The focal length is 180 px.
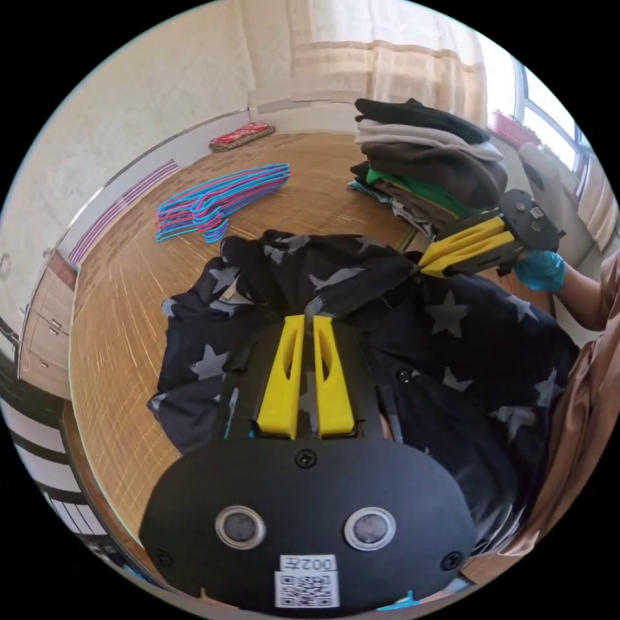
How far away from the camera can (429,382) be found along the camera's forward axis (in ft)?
0.74

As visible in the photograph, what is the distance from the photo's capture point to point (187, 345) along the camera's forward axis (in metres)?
0.29

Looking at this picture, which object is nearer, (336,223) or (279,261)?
(279,261)

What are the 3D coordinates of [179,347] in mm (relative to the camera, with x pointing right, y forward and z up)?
(-254, 291, -62)

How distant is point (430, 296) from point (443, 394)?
172 mm

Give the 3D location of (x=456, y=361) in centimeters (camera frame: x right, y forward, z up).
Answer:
(23.5, 23.6, -7.4)

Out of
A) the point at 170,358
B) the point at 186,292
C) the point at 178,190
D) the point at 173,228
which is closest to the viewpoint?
the point at 170,358

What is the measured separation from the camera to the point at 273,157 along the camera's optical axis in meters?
0.84

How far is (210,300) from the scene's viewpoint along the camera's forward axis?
335 mm

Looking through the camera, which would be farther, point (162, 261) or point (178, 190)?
point (178, 190)

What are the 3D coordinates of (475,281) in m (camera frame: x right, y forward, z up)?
(0.321, 0.270, 0.066)

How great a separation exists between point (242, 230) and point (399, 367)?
0.51m

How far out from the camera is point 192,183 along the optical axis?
2.801ft

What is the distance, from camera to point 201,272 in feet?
1.21

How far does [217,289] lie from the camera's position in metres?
0.35

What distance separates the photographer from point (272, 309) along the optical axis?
0.30 meters

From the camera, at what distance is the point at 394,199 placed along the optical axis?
42.5 cm

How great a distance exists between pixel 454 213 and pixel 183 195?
84.4cm

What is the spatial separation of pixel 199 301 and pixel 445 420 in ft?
1.58

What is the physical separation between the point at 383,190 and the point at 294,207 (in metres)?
0.26

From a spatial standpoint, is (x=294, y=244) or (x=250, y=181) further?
(x=250, y=181)

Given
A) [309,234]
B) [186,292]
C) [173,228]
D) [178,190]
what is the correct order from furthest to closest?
[178,190]
[173,228]
[309,234]
[186,292]

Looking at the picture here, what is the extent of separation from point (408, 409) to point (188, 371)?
35.9 cm
